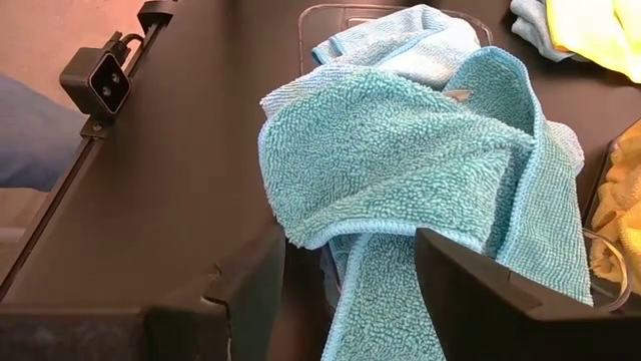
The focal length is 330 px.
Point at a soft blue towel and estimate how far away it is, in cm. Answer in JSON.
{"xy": [391, 159], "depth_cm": 16.2}
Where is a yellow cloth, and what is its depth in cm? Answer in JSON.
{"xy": [595, 25], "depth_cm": 44.4}
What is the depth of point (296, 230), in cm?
17.5
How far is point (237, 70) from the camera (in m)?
0.364
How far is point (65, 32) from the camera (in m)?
1.502
